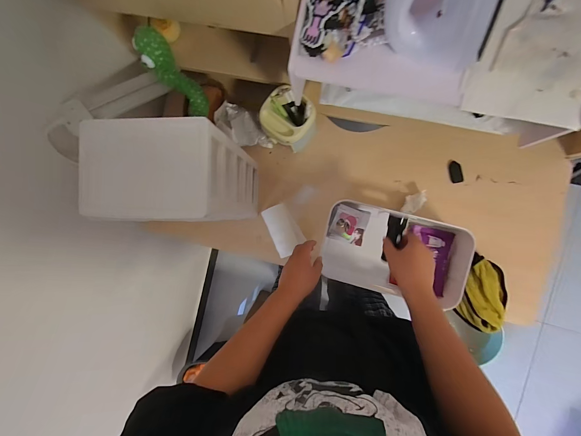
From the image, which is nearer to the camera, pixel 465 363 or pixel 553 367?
pixel 465 363

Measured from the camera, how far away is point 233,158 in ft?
1.609

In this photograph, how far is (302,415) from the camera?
0.255 m

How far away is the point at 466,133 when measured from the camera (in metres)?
0.590

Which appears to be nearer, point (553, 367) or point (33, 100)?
point (33, 100)

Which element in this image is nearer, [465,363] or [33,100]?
[465,363]

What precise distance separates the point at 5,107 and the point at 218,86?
1.159 feet

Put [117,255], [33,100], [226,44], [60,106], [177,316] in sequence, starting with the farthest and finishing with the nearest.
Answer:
[177,316]
[117,255]
[226,44]
[60,106]
[33,100]

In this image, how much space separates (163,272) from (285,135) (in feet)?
2.232

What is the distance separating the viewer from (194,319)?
1.280 metres

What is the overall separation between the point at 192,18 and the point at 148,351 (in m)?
1.058

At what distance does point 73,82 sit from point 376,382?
0.745m

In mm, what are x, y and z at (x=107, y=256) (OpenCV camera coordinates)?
(-459, 97, 661)

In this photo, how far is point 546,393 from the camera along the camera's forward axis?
47.80 inches

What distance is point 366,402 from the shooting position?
0.260 meters

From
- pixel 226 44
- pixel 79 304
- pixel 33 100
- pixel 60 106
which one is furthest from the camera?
pixel 79 304

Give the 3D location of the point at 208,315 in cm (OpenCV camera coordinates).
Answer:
(-43.2, 51.4, 139.0)

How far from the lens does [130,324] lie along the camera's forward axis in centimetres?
84.3

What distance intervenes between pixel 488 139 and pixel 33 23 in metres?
0.867

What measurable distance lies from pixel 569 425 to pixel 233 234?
1794mm

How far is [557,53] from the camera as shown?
341mm

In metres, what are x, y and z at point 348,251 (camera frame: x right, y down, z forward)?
(0.142, 0.081, 0.644)

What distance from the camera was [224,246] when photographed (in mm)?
1392
